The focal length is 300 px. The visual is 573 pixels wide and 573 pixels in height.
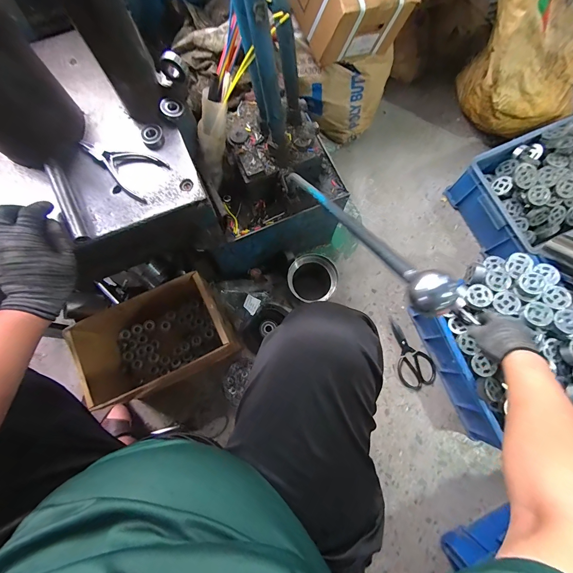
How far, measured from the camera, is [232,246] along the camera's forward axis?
65.7 centimetres

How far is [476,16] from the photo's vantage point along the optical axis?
3.088 feet

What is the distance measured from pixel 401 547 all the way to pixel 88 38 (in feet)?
3.75

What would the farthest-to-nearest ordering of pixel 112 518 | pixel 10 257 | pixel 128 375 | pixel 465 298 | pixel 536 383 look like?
pixel 128 375, pixel 465 298, pixel 536 383, pixel 10 257, pixel 112 518

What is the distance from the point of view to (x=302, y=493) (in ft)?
1.15

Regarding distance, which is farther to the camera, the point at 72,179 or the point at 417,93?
the point at 417,93

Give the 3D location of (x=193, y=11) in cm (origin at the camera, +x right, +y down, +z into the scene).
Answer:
(-21.5, -63.1, 71.6)

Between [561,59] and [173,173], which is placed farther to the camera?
[561,59]

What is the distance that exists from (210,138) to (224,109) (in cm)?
5.7

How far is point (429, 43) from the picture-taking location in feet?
3.31

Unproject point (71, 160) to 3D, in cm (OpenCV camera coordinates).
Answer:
(-32.6, -19.0, 46.3)

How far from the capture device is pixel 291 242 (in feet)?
2.63

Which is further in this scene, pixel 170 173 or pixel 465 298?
pixel 465 298

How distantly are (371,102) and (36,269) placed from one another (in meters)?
0.96

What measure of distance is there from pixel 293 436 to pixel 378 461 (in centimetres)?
58.7

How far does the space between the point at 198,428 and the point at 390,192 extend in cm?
89.2

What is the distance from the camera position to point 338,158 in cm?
100.4

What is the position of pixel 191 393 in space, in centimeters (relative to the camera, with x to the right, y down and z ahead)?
(-25.4, 28.7, 79.7)

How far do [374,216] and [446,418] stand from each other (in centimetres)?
61.0

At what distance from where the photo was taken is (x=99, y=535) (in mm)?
272

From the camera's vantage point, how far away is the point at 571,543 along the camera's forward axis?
0.25 metres

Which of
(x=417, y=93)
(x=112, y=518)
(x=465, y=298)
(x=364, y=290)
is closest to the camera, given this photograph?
(x=112, y=518)

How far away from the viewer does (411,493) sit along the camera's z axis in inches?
30.38
